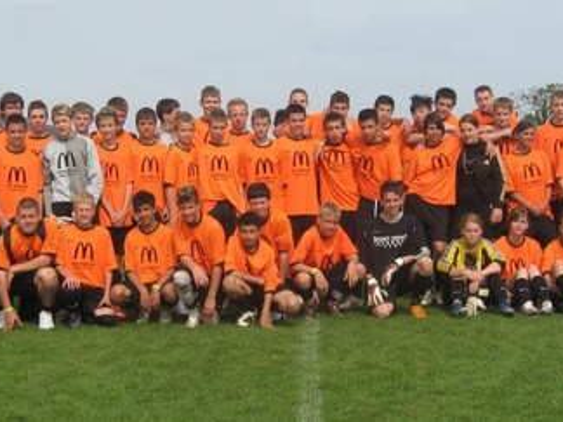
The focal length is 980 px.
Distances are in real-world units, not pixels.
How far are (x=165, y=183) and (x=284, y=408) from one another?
4.10 meters

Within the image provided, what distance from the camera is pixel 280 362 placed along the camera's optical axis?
6211 mm

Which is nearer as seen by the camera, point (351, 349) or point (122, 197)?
point (351, 349)

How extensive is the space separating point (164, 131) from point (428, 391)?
201 inches

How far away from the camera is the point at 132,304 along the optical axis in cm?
809

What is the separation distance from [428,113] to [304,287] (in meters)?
2.58

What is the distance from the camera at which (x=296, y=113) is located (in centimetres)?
906

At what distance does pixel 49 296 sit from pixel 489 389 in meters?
3.76

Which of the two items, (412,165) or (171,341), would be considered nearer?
(171,341)

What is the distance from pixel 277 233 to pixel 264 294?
0.62 metres

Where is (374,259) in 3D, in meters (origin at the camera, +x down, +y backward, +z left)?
(0.42, -8.61, -0.80)

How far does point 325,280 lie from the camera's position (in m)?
8.24

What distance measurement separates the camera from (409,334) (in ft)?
23.9

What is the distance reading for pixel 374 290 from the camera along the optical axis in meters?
8.29

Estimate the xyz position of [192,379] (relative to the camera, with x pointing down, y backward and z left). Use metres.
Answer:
(0.98, -5.68, 0.52)

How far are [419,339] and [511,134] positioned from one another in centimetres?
326

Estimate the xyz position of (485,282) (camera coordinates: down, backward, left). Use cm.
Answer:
(60, -846, -172)

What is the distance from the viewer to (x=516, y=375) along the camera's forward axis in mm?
5824

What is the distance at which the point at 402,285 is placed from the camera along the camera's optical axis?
894cm

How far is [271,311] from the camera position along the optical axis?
7.99m

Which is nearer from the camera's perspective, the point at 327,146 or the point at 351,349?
the point at 351,349
